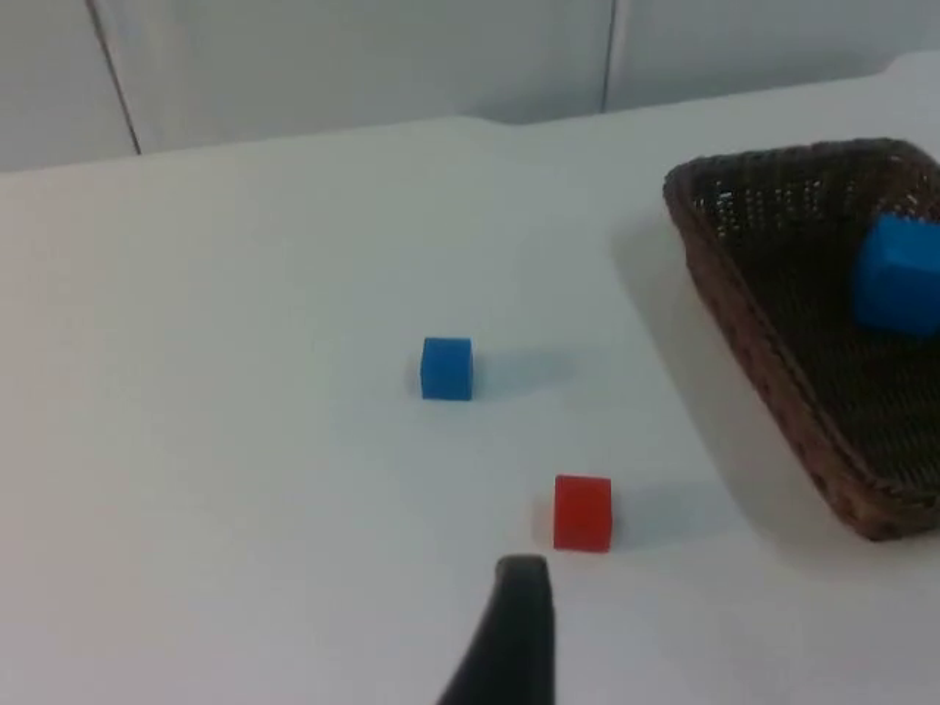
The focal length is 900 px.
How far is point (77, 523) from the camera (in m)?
0.487
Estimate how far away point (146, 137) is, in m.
0.733
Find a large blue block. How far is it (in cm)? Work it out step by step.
Pixel: (899, 257)
Edges: (896, 218), (896, 331)
Apparent size = 331 - 218 = 113 px
True size ~ 7.0 cm
Distance from the camera = focal length * true size / apparent size = 900 * 7.0 / 113 = 55.8 cm
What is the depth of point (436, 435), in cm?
53.0
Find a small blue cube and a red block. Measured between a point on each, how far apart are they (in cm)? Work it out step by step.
Small blue cube: pixel (448, 356), depth ~ 53.6 cm
Red block: pixel (582, 498), depth ~ 46.6 cm
Gap in the image plane ~ 10.3 cm
Depth gap = 53.6 - 46.6 = 7.0 cm
Straight-line distance = sqrt(gap in the image plane**2 + depth gap**2) = sqrt(10.3**2 + 7.0**2) = 12.5 cm
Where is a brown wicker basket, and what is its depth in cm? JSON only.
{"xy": [774, 223], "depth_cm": 63.5}
